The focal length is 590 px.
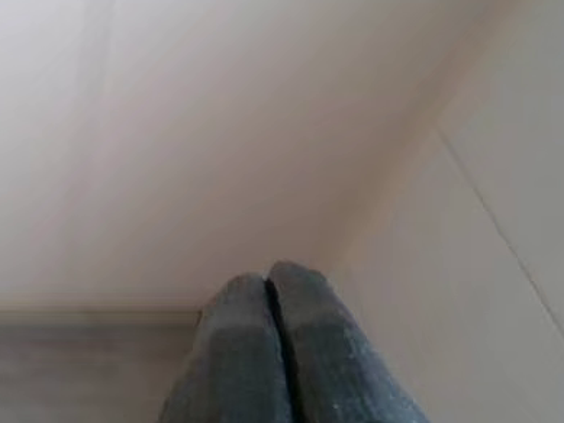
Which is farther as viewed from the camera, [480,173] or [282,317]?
[480,173]

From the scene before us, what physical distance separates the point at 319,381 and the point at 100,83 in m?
0.53

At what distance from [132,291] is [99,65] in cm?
37.8

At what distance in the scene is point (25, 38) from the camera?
1.620 ft

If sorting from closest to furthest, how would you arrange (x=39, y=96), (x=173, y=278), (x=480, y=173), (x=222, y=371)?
(x=222, y=371) < (x=39, y=96) < (x=480, y=173) < (x=173, y=278)

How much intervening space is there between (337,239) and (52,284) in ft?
1.32

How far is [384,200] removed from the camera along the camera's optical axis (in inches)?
31.28

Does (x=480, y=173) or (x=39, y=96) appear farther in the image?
(x=480, y=173)

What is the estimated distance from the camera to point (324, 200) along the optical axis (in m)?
0.77

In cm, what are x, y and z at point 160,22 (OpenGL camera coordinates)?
(-10.8, 16.6, -51.5)

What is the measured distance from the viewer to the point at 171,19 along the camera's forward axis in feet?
1.69

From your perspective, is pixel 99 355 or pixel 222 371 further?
pixel 99 355

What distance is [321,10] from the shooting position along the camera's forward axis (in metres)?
0.55

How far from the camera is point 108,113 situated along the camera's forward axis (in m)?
0.57

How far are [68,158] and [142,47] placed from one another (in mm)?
152

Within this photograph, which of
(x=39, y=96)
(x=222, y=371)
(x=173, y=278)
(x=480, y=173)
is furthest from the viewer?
(x=173, y=278)

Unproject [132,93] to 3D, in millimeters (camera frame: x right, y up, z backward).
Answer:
(-145, 114, -559)

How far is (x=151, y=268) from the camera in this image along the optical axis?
0.78m

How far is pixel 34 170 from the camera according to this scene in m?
0.60

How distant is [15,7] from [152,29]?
0.382 feet

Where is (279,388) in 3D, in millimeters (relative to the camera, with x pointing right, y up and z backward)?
(0, -19, -62)

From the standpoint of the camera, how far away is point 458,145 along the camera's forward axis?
71.0cm

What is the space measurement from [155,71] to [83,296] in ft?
1.28
